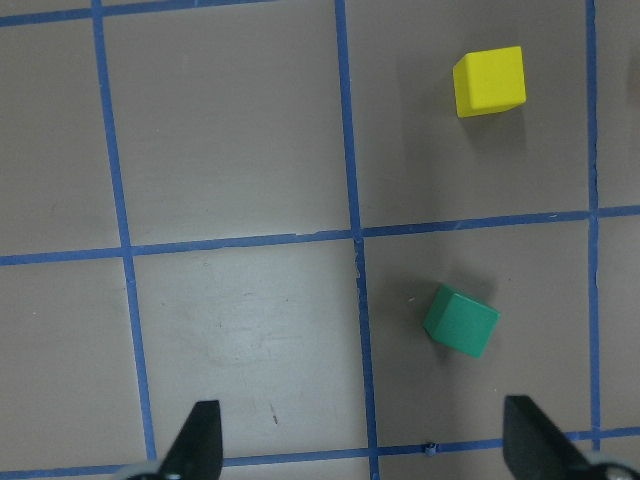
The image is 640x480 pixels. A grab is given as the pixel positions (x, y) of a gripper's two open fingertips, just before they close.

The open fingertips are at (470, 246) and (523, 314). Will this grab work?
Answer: No

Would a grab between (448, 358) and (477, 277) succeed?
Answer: Yes

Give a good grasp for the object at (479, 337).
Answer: [[441, 345], [472, 287]]

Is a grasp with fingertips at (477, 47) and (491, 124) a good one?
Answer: Yes

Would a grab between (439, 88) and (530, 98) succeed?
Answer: Yes

